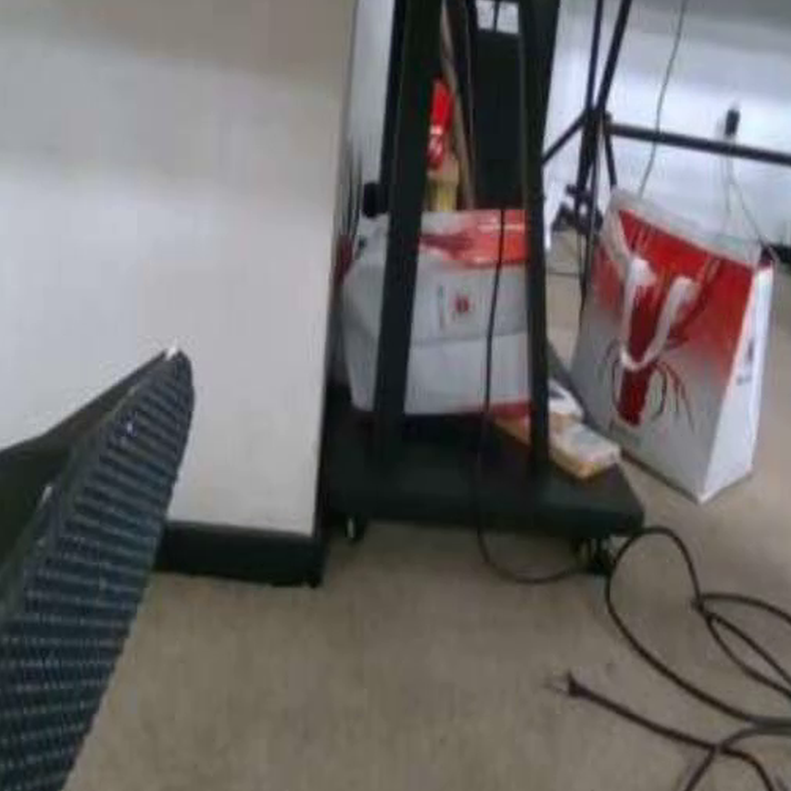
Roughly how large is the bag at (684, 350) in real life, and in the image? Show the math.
Real size ≈ 29.6 cm
Opposite edges: (580, 330), (762, 365)
Size in the image = sqrt((762 - 580)^2 + (365 - 330)^2) = 185 px
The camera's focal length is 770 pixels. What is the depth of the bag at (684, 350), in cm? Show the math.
Distance = focal length * real size / size in the image = 770 * 29.6 / 185 = 123.2 cm
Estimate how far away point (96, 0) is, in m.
0.731
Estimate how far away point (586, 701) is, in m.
0.788
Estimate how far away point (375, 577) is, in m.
0.914
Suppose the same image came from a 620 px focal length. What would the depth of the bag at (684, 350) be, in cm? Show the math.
Distance = focal length * real size / size in the image = 620 * 29.6 / 185 = 99.2 cm
